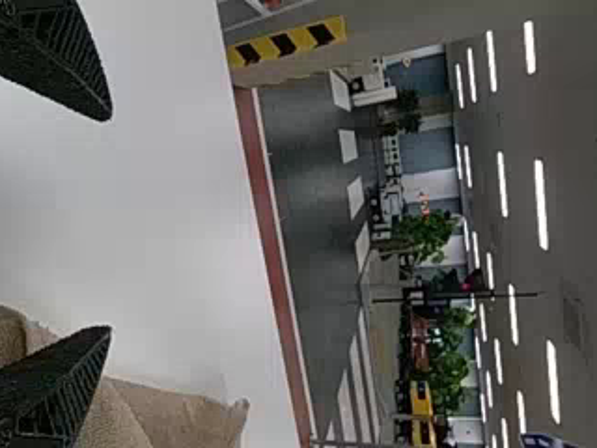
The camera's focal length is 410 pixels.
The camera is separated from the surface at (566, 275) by 5.265 metres.
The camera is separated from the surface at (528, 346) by 7.509 metres.
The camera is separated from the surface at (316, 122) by 5.028 metres.
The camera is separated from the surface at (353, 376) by 5.342 metres.
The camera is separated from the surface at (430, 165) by 11.884 metres.
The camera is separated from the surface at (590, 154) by 4.184 metres.
